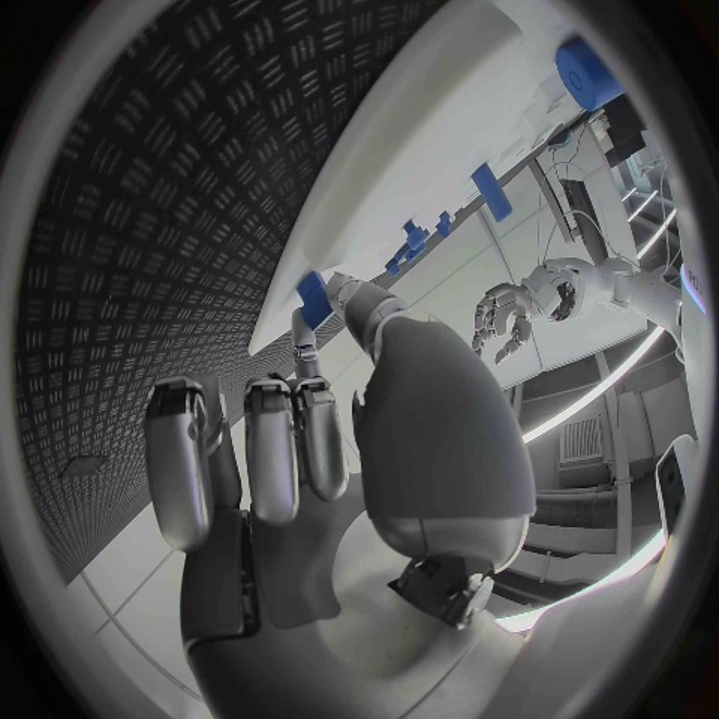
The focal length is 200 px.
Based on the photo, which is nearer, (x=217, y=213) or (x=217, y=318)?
(x=217, y=213)

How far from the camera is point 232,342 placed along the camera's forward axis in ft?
0.421

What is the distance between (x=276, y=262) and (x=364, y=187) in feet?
0.188

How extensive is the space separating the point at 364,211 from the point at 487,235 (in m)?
1.558

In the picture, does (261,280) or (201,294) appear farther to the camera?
(261,280)

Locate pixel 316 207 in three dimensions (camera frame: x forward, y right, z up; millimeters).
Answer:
(70, -15, 48)

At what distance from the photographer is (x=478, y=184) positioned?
0.112 m

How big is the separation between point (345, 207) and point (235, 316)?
7.9 centimetres

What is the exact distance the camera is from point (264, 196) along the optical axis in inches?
2.17

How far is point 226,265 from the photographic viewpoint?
0.220 ft

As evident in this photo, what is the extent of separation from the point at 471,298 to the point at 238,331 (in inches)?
63.89

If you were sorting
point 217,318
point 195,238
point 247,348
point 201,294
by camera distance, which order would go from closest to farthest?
point 195,238 → point 201,294 → point 217,318 → point 247,348

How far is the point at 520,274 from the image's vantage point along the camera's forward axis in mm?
1101

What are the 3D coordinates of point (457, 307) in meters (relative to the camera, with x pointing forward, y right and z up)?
(1.452, 0.819, 0.325)

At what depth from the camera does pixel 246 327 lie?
128mm

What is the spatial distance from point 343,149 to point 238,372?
0.199 meters

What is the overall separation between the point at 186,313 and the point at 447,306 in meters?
1.673

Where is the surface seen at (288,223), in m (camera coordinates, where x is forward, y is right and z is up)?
(0.077, -0.028, 0.047)

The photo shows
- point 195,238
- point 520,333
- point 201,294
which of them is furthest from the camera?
point 520,333

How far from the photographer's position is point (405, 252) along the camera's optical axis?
253mm

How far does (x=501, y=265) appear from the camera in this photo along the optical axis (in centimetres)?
116.0

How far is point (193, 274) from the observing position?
5.5 centimetres

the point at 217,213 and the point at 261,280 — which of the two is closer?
the point at 217,213
